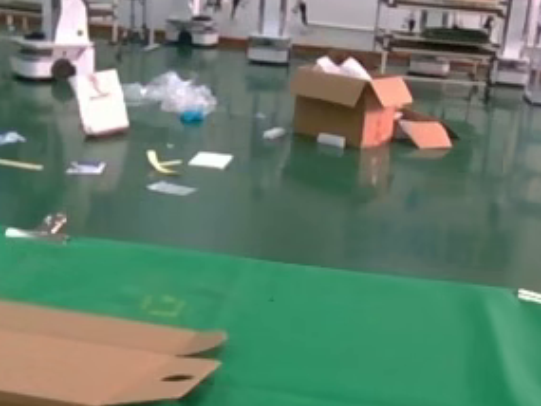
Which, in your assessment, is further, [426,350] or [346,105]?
[346,105]

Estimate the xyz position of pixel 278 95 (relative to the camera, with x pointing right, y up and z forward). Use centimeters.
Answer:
(6.9, 84.4, 595.9)

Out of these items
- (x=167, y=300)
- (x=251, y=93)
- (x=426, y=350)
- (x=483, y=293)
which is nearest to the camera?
(x=426, y=350)

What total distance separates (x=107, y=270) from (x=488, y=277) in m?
2.306

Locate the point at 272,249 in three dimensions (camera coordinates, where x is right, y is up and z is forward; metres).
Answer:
(0.011, -0.185, 2.940)

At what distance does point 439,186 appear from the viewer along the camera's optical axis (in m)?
3.978

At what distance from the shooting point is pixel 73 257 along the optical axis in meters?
0.848

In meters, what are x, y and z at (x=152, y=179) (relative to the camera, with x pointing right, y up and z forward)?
(-0.561, 0.111, 3.651)

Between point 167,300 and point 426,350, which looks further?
point 167,300

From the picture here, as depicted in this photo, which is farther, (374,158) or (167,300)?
(374,158)

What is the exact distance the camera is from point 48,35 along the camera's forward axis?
576.4 cm

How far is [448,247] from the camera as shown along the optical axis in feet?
10.273

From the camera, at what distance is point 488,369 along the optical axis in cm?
65.2

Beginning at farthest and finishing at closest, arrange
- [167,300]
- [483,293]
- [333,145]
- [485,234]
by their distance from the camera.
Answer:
[333,145], [485,234], [483,293], [167,300]

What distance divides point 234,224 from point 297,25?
15.463ft

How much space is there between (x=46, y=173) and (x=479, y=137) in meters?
2.944

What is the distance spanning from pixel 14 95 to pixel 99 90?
1.108 metres

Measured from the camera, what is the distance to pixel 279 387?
2.000 feet

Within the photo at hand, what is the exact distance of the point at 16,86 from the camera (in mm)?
5463

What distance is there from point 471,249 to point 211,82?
3503 millimetres

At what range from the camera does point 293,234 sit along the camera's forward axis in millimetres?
3103

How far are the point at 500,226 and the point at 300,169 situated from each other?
1.141m

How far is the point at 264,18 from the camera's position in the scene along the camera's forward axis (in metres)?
7.374
